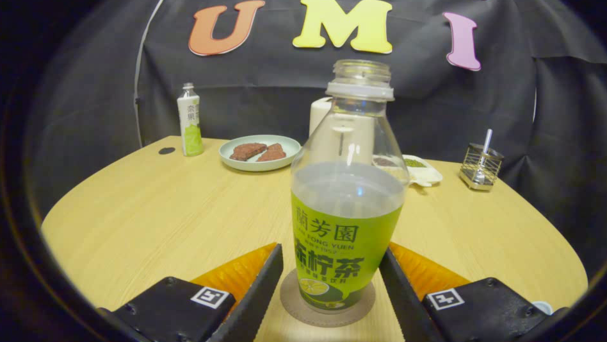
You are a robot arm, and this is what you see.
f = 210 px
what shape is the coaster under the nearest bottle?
It's round.
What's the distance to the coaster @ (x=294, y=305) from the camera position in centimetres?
15.7
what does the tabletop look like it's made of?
It looks like light-coloured wood.
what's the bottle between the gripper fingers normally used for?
holding a drink
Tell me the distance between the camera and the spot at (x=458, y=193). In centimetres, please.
38.3
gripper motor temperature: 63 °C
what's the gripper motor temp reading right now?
63 °C
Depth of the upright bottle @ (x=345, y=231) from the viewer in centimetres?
9.4
